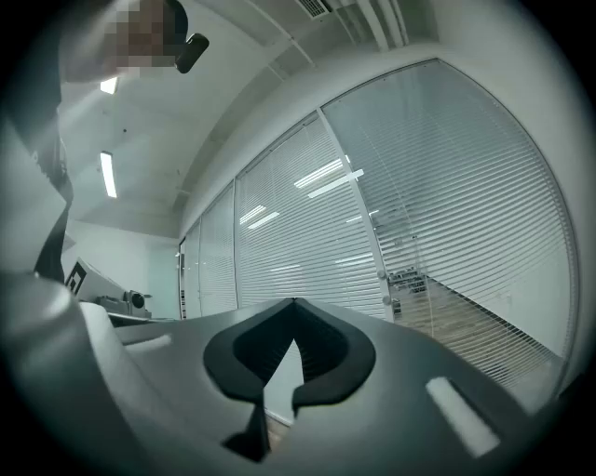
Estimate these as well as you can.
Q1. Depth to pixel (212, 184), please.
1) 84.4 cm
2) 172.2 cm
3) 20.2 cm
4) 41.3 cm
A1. 2

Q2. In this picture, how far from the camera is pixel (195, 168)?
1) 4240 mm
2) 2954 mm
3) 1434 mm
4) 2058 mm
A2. 4

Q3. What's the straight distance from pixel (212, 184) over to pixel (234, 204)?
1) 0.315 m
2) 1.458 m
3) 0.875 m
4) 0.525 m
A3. 3

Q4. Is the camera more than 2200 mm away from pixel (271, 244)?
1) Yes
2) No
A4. 2

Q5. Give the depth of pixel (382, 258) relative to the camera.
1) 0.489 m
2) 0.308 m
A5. 1

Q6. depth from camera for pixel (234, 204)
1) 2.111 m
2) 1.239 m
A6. 2

